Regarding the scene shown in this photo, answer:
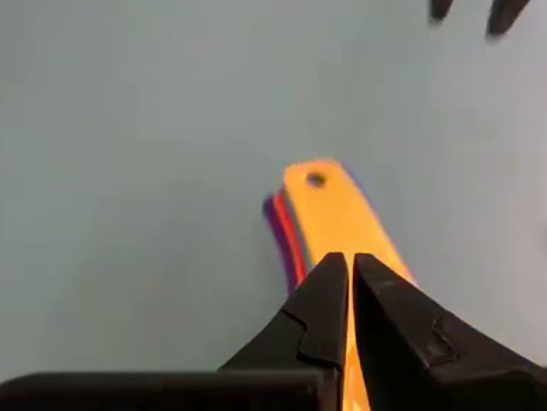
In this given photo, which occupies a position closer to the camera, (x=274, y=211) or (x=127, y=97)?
(x=274, y=211)

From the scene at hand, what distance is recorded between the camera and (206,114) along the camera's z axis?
271mm

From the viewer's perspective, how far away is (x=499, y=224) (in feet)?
0.935

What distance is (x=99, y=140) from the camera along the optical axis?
252mm

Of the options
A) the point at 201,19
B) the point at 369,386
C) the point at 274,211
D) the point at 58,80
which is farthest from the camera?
the point at 201,19

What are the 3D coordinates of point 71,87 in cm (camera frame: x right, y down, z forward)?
(-11.0, -6.4, 26.0)

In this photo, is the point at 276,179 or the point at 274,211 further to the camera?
the point at 276,179

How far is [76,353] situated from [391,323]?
0.598ft

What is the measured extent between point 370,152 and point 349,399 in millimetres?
166

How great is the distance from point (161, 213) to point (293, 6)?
0.580 feet

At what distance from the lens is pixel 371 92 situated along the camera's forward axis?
0.996 feet

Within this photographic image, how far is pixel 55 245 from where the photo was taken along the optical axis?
0.746ft

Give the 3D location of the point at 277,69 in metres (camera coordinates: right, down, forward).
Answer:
(0.003, -0.087, 0.295)

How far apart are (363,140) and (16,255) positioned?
19.8cm

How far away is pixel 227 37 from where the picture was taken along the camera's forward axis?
296 millimetres

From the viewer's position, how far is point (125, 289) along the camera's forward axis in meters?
0.226

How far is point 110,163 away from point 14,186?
0.147 ft

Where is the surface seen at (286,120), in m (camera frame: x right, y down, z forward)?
(0.008, -0.052, 0.281)

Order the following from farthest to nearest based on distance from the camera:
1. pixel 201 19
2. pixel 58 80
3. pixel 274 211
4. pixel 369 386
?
pixel 201 19, pixel 58 80, pixel 274 211, pixel 369 386

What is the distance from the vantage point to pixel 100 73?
26.7 centimetres

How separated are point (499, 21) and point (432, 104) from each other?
184 millimetres

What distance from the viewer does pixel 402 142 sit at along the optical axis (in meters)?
0.293

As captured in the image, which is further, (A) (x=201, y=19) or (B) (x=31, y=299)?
(A) (x=201, y=19)
